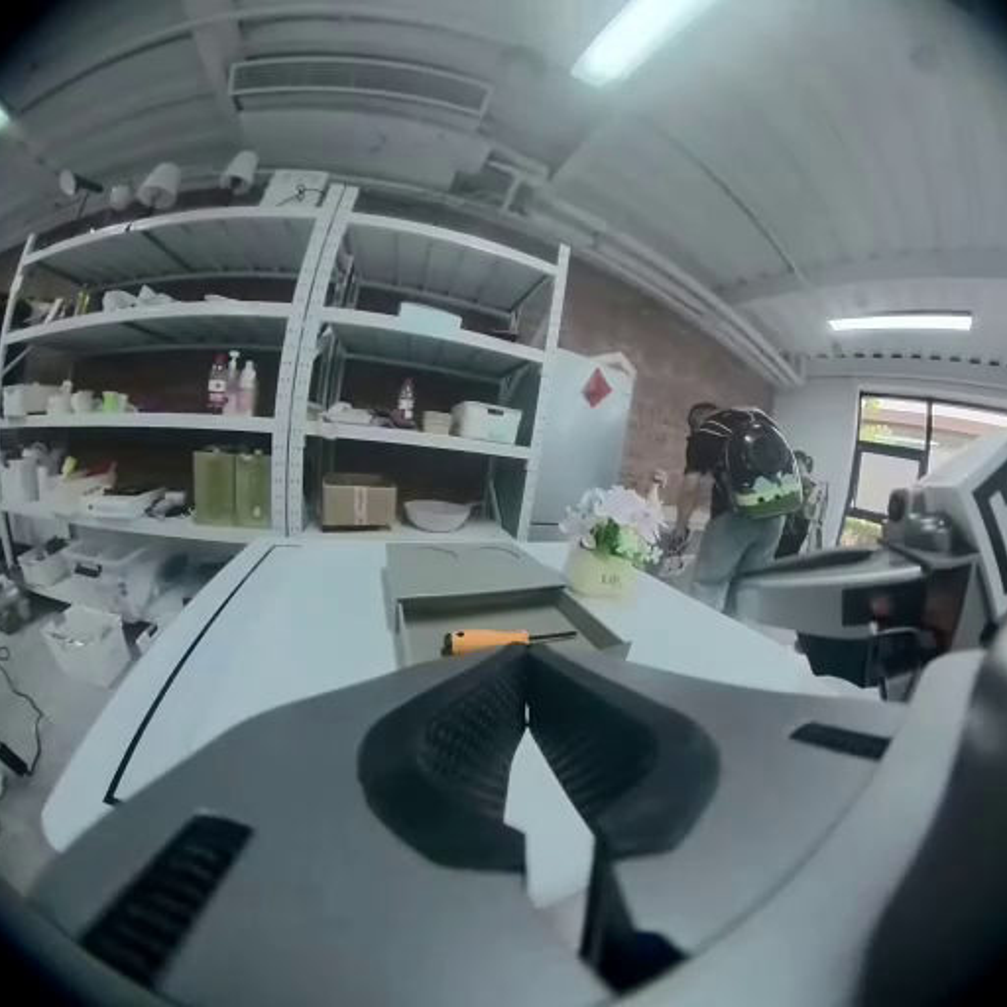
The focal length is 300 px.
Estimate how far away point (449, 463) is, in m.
1.772
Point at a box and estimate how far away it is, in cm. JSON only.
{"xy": [356, 502], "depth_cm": 105.6}
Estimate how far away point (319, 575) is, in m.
0.419
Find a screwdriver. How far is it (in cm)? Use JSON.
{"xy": [461, 642], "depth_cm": 29.1}
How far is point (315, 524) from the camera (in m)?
1.119
